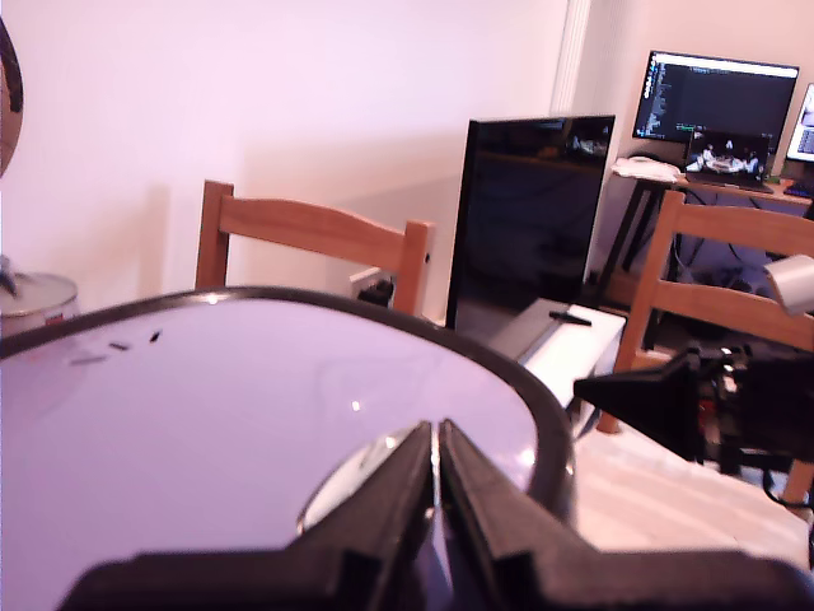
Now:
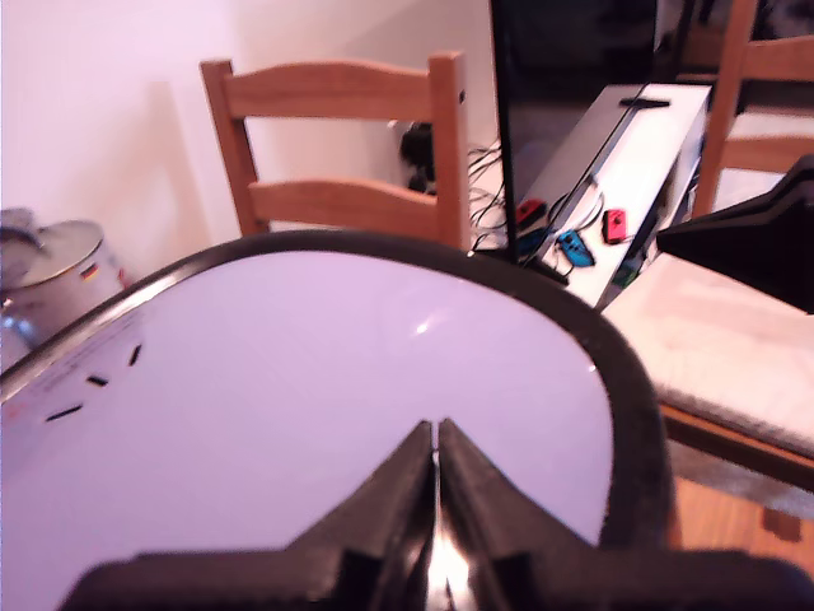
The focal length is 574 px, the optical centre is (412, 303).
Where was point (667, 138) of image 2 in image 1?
[585, 350]
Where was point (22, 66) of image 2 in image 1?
[50, 139]
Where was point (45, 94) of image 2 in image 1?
[60, 167]
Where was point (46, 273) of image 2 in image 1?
[12, 309]
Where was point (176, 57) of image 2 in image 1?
[185, 173]
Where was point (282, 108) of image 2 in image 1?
[269, 233]
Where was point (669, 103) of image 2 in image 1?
[591, 323]
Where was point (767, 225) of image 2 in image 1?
[660, 388]
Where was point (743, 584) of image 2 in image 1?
on the gripper
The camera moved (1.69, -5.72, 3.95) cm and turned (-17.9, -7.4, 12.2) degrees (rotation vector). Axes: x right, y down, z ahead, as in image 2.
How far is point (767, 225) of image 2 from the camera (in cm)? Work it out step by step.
Match in image 1: (660, 388)
Lens distortion: small
Corrected for the turn = (660, 388) rotated by (17.9, 7.4, -12.2) degrees = (753, 140)
Shift in y = 140 - 225 = -85 px
Pixels from centre = 140 - 303 = -163 px
Depth = (focal length · move down - pixels from centre · move ahead) / shift = (574 · (-5.72) - (-163) · 3.95) / (-85) = (-3283.28 - (-643.85)) / (-85) = -2639.43 / (-85) = 31.1 cm
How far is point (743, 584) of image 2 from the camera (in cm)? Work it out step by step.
Match in image 1: it moves with the camera, so can't triangulate
Depth ≈ 5.2 cm
